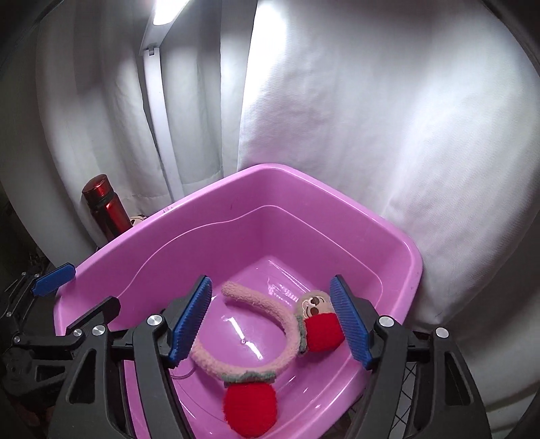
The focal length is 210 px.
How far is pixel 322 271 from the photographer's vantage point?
0.312 metres

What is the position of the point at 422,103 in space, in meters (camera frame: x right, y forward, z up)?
(0.153, 0.138, 0.128)

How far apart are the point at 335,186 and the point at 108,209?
0.409 metres

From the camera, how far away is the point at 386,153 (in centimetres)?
21.7

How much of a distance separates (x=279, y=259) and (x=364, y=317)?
30.4cm

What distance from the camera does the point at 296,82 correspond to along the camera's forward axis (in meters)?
0.190

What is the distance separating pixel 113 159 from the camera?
0.359m

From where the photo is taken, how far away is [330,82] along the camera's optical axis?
19.1 cm

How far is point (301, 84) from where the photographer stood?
193 millimetres

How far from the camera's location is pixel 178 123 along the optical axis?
1.133 feet

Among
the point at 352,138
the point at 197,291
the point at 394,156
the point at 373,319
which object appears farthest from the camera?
the point at 352,138

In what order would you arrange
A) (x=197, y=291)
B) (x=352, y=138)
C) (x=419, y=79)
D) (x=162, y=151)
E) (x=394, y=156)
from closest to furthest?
(x=197, y=291) < (x=419, y=79) < (x=394, y=156) < (x=352, y=138) < (x=162, y=151)

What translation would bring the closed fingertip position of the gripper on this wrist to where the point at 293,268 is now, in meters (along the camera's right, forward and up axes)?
(0.038, 0.235, -0.032)

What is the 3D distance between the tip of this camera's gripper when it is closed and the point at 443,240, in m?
0.161

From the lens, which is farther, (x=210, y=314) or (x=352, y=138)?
(x=210, y=314)

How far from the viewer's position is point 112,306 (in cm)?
11.4

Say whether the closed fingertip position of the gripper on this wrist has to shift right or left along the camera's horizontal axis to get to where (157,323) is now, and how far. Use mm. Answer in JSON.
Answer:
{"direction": "left", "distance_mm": 47}

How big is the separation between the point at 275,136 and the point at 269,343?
0.972 ft

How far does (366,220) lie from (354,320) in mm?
165

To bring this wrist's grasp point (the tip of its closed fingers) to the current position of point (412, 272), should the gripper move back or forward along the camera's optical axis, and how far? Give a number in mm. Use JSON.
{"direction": "forward", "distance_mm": 32}

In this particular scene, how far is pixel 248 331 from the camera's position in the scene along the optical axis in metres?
0.297

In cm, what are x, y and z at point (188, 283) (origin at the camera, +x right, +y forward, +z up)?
(-12.4, 28.8, -8.0)

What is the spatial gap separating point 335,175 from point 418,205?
13.5cm

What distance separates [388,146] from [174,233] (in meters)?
0.282

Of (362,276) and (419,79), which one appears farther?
(362,276)

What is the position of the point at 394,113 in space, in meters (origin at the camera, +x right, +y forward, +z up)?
(0.142, 0.181, 0.134)

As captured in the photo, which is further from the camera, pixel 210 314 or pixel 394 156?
pixel 210 314
